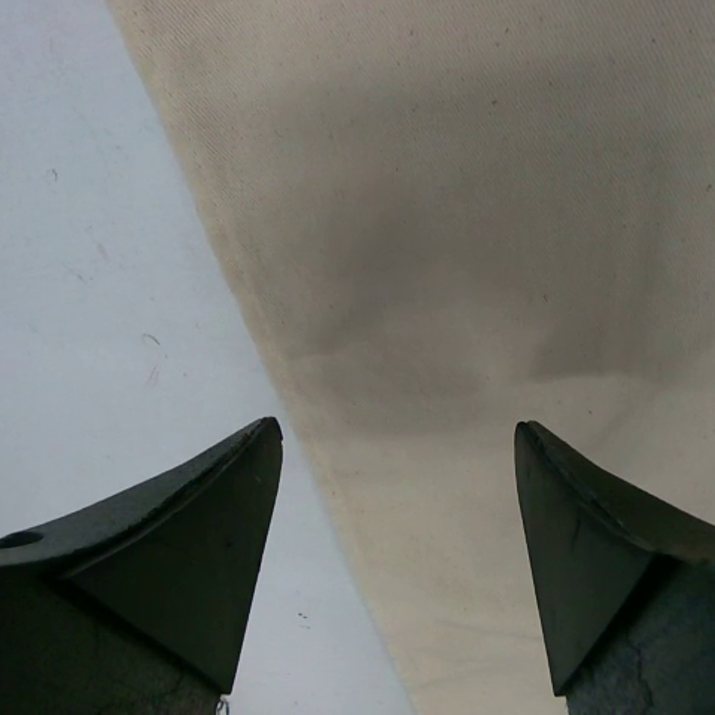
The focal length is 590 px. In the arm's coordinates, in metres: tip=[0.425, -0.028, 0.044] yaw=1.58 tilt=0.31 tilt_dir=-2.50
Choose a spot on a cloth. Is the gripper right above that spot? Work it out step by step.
Cloth: at (602, 219)
Spot straight below the gripper: (418, 373)
Offset right in the image ≈ 0.042 m
Offset up in the image ≈ 0.051 m
Image right, in the arm's axes = (cos(yaw), sin(yaw)) = (cos(1.58), sin(1.58)) = (-0.009, 1.000)
Image up, in the arm's axes = (-sin(yaw), cos(yaw)) = (-1.000, -0.009)
Move = offset right × image right + offset up × image up = 0.042 × (-0.009, 1.000) + 0.051 × (-1.000, -0.009) = (-0.051, 0.042) m
Goal = tip + move = (0.425, -0.028) + (-0.051, 0.042) = (0.374, 0.014) m
Distance to move = √((-0.051)² + 0.042²) = 0.066 m
Lined up (within 0.02 m)? 0.066 ≥ 0.02, so no
